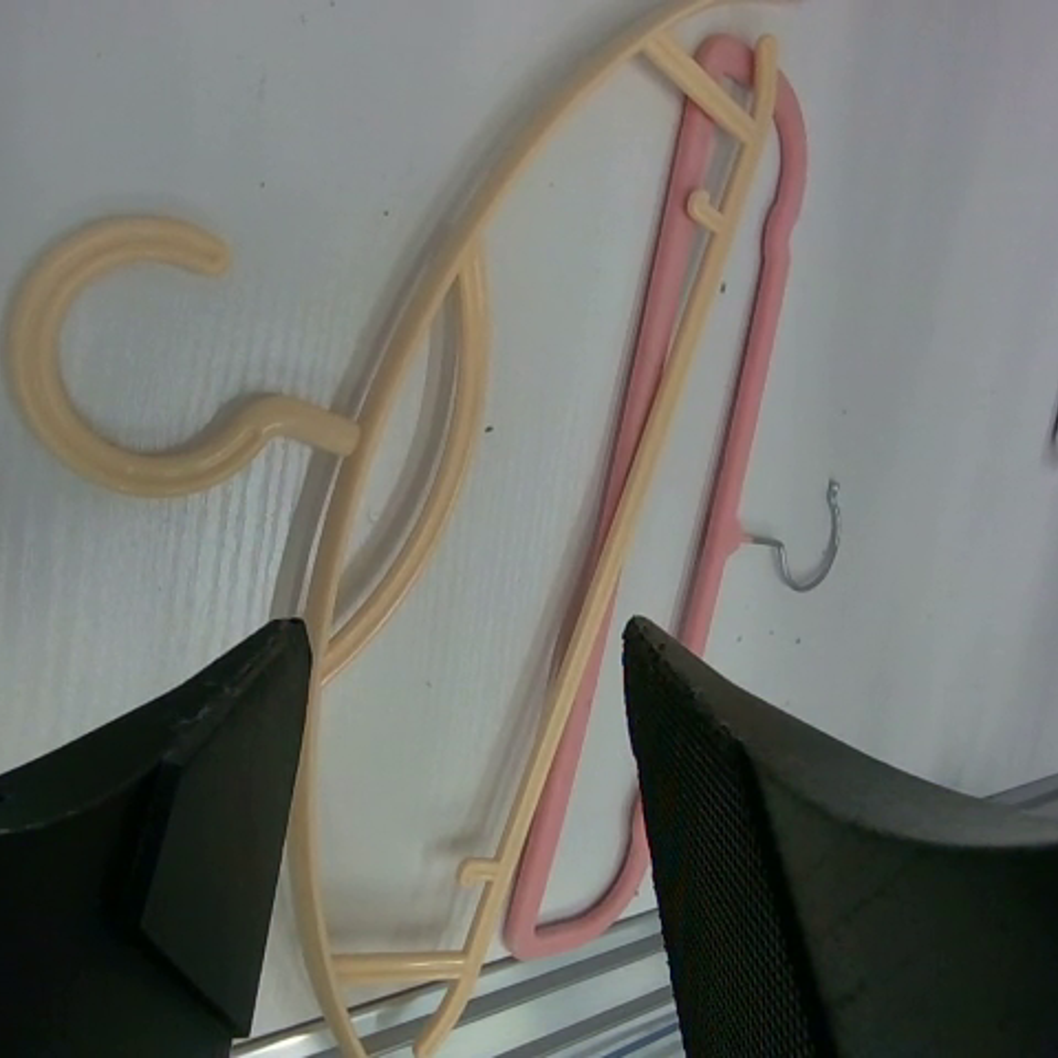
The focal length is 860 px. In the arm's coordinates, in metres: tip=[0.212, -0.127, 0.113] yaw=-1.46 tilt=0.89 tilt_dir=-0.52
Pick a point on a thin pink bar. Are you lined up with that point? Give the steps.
Thin pink bar: at (728, 56)
Spot straight below the gripper: (239, 546)
Offset right in the picture ≈ 0.179 m
Offset up in the picture ≈ 0.152 m
Picture right, in the arm's axes = (cos(yaw), sin(yaw)) = (cos(-1.46), sin(-1.46)) = (0.111, -0.994)
Picture up, in the arm's axes = (-sin(yaw), cos(yaw)) = (0.994, 0.111)
Move = offset right · picture right + offset up · picture up = 0.179 · (0.111, -0.994) + 0.152 · (0.994, 0.111) = (0.171, -0.161) m
Target = tip + move = (0.212, -0.127) + (0.171, -0.161) = (0.383, -0.288) m
Length of the move = √(0.171² + (-0.161)²) = 0.235 m
Lined up (within 0.02 m)? 0.235 ≥ 0.02, so no
